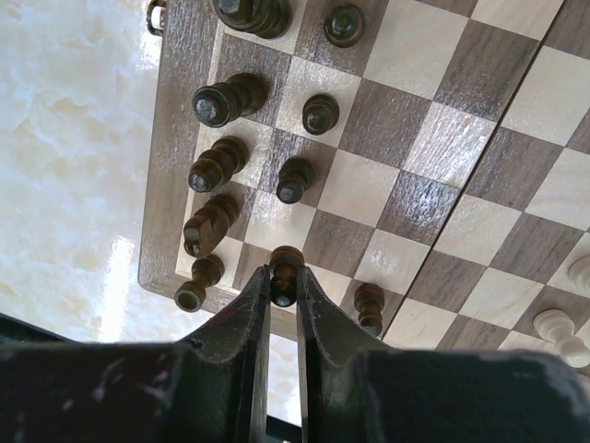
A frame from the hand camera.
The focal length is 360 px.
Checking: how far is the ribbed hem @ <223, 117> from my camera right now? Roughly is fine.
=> no ribbed hem in view
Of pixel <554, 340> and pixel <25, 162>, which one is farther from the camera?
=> pixel <25, 162>
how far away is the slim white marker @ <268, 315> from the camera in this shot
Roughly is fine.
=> no slim white marker visible
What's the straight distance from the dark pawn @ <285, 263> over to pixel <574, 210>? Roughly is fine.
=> about 129 mm
